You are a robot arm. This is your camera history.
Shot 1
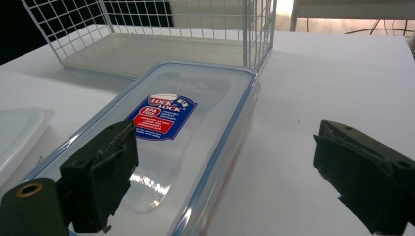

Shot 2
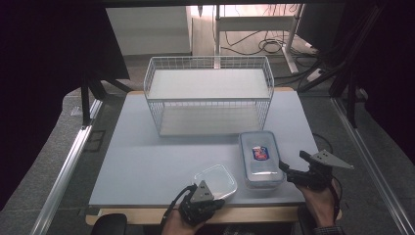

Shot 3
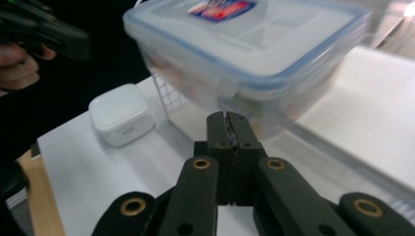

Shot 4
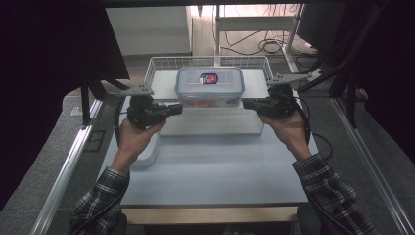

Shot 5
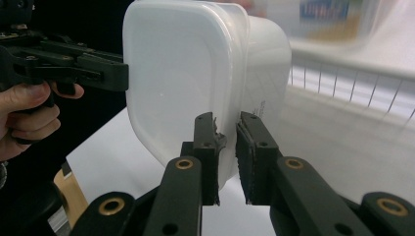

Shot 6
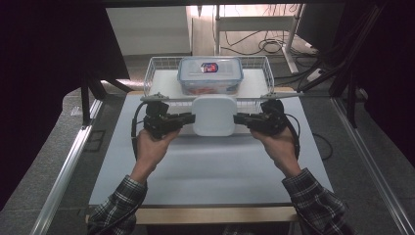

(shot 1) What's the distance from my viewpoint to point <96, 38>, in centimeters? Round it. 54 centimeters.
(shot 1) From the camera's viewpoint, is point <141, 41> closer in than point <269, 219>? No.
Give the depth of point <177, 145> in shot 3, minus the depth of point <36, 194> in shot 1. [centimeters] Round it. 38 centimeters.
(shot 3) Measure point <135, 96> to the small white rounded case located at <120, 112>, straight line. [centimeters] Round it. 5 centimeters.
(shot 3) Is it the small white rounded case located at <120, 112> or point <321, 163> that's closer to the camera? Point <321, 163>.
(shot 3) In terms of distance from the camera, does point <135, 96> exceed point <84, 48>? Yes.
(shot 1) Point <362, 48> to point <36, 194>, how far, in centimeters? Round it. 46 centimeters.
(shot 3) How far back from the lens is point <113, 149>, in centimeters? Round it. 45 centimeters.
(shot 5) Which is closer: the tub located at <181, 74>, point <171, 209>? Point <171, 209>.
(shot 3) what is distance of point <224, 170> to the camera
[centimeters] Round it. 8 centimeters.
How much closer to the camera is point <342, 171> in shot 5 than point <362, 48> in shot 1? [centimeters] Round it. 9 centimeters.
